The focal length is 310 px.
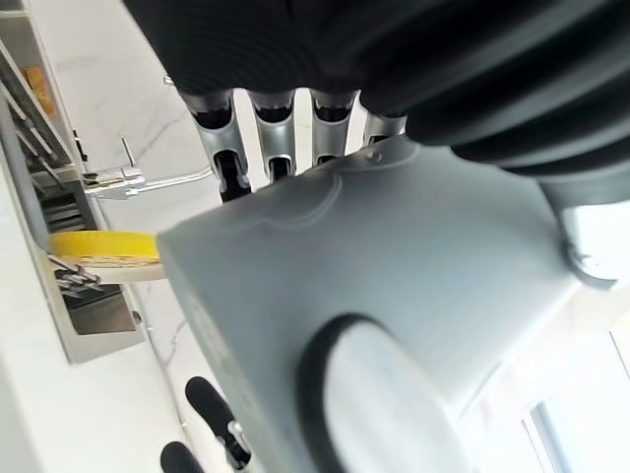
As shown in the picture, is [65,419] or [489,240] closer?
[489,240]

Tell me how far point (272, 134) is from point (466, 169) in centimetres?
7.7

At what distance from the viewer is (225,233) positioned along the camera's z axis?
7.0 cm

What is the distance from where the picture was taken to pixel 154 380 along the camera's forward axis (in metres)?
0.542

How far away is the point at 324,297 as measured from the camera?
0.072 m

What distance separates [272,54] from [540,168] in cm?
6.1

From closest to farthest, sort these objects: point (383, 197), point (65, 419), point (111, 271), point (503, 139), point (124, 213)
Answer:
point (503, 139), point (383, 197), point (65, 419), point (111, 271), point (124, 213)

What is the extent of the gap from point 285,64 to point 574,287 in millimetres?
98

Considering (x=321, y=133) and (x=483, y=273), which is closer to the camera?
(x=483, y=273)

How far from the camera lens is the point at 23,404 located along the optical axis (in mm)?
159

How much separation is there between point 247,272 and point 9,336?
182mm

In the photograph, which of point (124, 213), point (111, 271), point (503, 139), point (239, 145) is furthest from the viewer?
point (124, 213)

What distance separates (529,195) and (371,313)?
0.059 meters

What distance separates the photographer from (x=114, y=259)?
0.339 meters

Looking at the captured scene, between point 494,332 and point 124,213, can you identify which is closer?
point 494,332

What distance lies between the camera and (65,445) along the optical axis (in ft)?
0.589

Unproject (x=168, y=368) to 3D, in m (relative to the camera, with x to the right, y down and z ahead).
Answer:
(-0.324, 0.245, 0.655)

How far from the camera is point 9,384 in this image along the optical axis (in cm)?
15.6

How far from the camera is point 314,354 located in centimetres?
6.6

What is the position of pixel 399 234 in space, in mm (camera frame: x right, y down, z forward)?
(21, -5, 82)

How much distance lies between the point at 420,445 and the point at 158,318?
71.4 cm

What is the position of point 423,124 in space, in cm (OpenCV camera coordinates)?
(2.1, -2.7, 6.4)

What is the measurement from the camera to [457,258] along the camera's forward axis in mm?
82
